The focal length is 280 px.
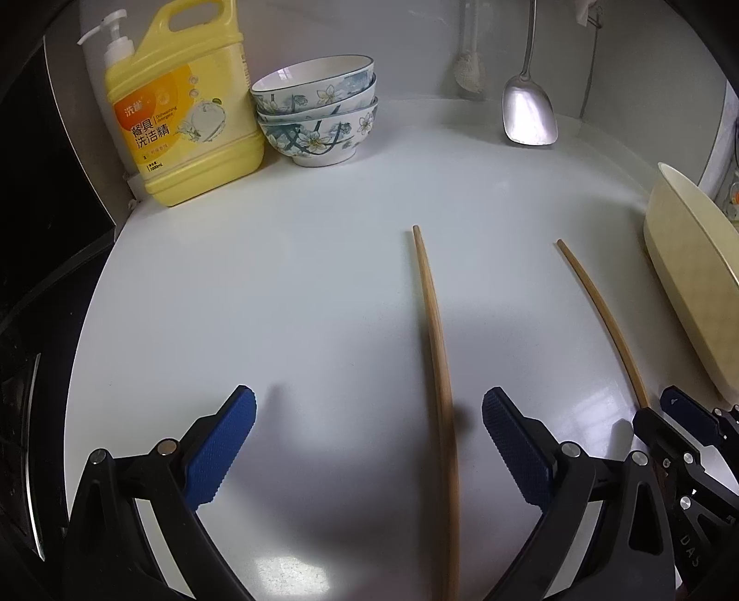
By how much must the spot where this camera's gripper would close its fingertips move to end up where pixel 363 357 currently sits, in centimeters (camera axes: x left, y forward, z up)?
(0.3, 0.6, 1.1)

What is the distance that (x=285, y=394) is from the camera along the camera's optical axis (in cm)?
12.7

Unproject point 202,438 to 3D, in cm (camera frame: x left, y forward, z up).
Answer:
(5.2, 7.1, -4.1)

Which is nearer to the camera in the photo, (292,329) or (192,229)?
(292,329)

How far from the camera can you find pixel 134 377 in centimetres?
13.1

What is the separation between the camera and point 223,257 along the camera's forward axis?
18.5 cm

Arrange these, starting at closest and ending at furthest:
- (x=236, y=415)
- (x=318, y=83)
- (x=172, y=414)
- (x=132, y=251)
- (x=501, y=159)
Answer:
(x=236, y=415) < (x=172, y=414) < (x=318, y=83) < (x=132, y=251) < (x=501, y=159)

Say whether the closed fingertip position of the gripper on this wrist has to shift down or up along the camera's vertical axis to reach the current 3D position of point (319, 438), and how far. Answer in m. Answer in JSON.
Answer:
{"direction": "down", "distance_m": 0.022}

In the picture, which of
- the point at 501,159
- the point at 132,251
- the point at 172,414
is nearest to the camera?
the point at 172,414

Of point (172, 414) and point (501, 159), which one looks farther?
point (501, 159)

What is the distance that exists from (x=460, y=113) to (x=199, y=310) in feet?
1.281

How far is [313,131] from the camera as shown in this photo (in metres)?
0.201

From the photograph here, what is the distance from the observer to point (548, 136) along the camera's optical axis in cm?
26.8

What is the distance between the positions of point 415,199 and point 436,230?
0.136ft

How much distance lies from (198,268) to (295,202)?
9.4 centimetres

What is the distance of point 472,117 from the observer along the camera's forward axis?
317mm

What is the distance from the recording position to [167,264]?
188 millimetres

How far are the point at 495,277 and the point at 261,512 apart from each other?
17.9 cm

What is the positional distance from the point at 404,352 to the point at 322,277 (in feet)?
0.224

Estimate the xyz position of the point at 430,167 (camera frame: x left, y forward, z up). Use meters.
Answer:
(-0.059, 0.243, 0.135)

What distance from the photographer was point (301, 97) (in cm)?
17.2

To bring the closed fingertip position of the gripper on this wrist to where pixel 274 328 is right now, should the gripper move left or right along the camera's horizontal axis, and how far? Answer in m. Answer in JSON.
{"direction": "left", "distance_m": 0.051}

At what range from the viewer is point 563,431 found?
10.6 centimetres

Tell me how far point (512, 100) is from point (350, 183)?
232 mm

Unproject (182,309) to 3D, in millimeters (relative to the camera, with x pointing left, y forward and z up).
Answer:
(124, 160, -1)

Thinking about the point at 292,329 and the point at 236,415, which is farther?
the point at 292,329

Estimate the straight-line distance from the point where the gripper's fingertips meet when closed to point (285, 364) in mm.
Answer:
43
